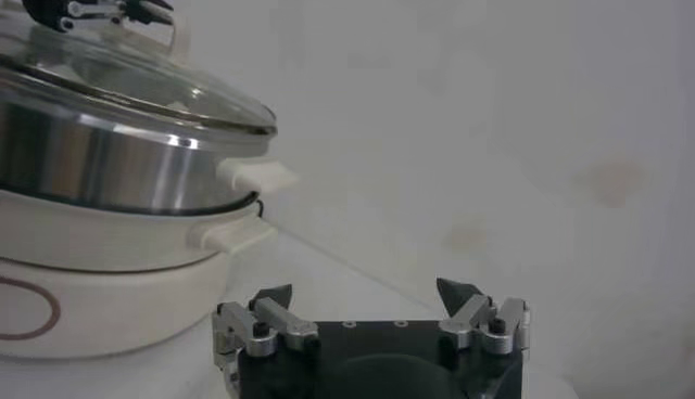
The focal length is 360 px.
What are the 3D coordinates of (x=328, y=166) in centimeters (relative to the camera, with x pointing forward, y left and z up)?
(65.0, 4.0, 7.2)

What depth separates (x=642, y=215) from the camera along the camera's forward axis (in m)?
0.52

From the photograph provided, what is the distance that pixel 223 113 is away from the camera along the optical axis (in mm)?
306

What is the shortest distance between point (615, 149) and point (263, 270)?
0.54 meters

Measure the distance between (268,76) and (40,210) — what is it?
0.50 m

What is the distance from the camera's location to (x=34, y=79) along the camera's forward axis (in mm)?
217

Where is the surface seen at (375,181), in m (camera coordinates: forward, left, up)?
(0.625, -0.043, 0.043)

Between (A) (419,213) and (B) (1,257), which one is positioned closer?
(B) (1,257)

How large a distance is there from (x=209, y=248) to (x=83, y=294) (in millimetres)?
98

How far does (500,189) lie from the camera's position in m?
0.56

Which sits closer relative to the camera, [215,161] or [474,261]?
[215,161]

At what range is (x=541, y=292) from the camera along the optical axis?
1.885ft

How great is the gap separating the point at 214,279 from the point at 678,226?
632mm

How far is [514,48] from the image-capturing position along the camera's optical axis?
0.53 metres

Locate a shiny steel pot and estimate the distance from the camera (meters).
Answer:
[99, 163], 0.244 meters

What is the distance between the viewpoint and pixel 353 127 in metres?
0.63

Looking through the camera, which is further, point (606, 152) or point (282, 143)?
point (282, 143)

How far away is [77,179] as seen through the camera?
0.796 ft
